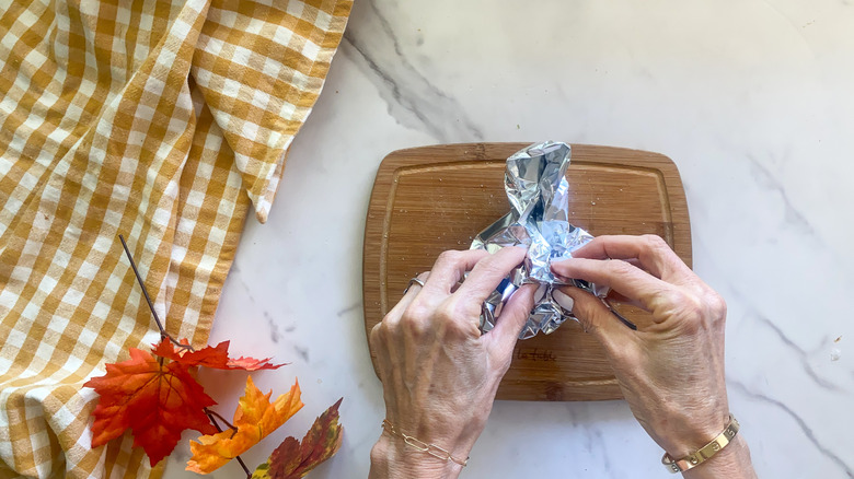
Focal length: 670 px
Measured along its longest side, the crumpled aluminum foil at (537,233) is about 15.6 cm.
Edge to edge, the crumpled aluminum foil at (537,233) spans 9.0 cm.
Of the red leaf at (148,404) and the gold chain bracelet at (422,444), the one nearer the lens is the gold chain bracelet.
